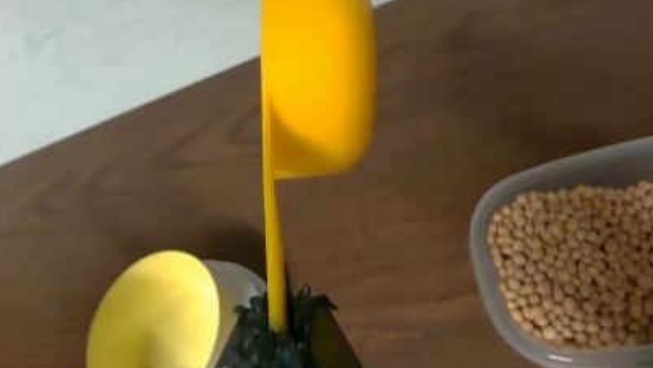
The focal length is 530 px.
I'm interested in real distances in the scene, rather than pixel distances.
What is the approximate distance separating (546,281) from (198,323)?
0.816 ft

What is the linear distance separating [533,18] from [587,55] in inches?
2.53

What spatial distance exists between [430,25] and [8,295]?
0.55 m

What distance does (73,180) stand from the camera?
24.73 inches

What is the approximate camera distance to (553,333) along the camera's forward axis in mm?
293

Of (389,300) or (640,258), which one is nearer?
(640,258)

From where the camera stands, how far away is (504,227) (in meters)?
0.33

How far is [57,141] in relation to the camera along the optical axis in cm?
68.5

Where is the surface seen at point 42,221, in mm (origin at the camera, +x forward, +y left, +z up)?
(613, 349, -46)

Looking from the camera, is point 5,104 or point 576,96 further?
point 5,104

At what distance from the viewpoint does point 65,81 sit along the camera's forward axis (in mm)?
599

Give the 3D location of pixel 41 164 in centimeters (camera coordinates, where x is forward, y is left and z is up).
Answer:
(67.2, 38.6, 2.6)

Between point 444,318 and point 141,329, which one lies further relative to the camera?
point 141,329

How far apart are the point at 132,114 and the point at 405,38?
0.35 m

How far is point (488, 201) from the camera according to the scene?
1.096 ft

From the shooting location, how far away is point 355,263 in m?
0.43

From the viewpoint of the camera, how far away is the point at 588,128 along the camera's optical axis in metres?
0.41

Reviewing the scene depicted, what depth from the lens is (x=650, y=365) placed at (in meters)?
0.27

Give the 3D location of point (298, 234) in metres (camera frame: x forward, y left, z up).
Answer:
(0.463, 0.025, -0.044)

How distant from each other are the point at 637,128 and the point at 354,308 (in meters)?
0.24

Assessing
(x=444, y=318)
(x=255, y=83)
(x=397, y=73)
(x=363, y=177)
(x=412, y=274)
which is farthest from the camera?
(x=255, y=83)

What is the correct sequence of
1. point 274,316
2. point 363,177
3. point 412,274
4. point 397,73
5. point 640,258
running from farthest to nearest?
point 397,73, point 363,177, point 412,274, point 640,258, point 274,316

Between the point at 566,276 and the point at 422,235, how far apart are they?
0.13 meters
